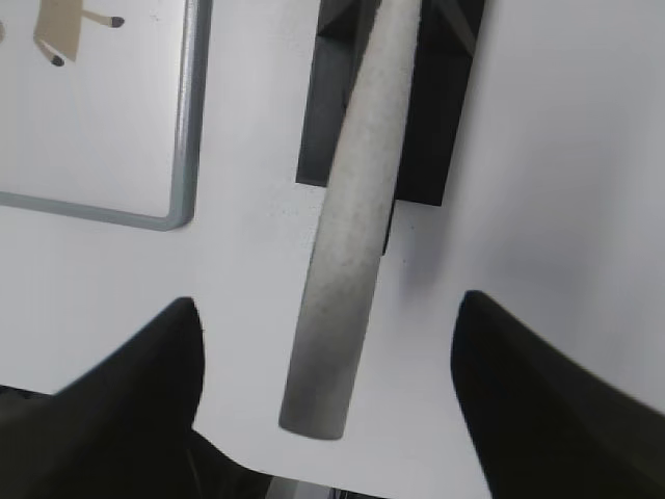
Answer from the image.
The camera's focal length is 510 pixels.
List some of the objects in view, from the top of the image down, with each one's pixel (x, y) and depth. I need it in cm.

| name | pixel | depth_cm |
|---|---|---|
| black plastic stand | [449, 30] | 18.1 |
| white tray | [101, 101] | 26.6 |
| gray cylindrical tube | [347, 252] | 12.5 |

